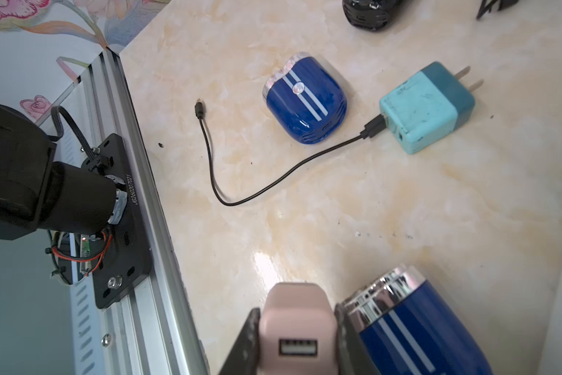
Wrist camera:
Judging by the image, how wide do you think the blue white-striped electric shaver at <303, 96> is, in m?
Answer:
0.067 metres
